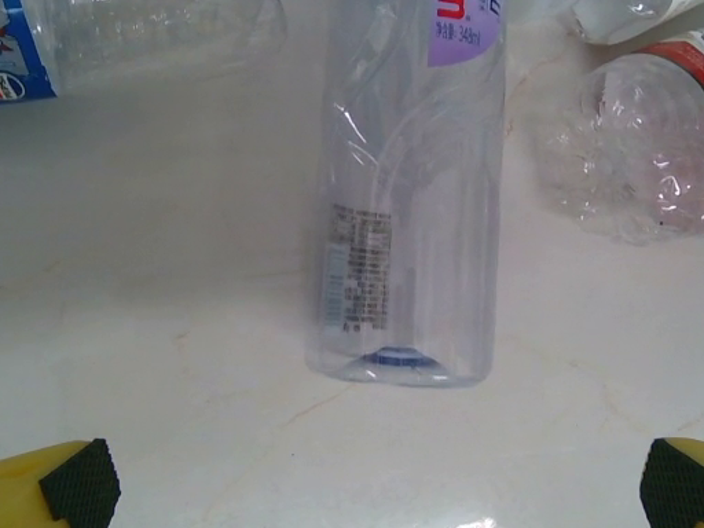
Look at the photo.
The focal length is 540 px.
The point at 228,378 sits 17.3 centimeters from the camera.
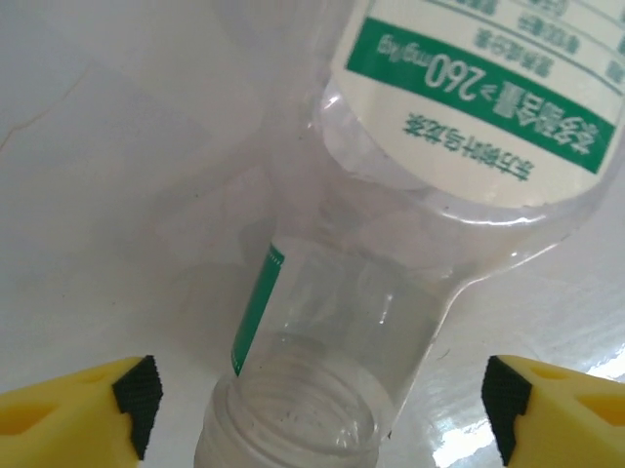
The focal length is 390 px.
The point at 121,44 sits 10.8 centimeters from the camera.
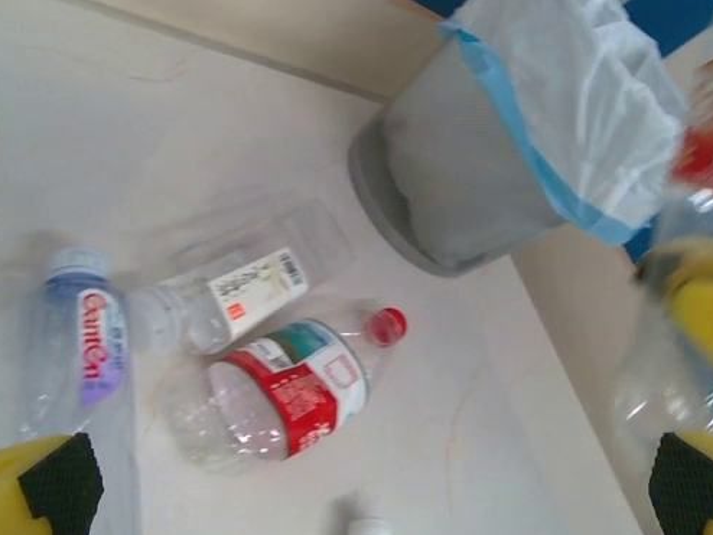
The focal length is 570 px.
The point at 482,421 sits 56.5 centimeters from the camera.
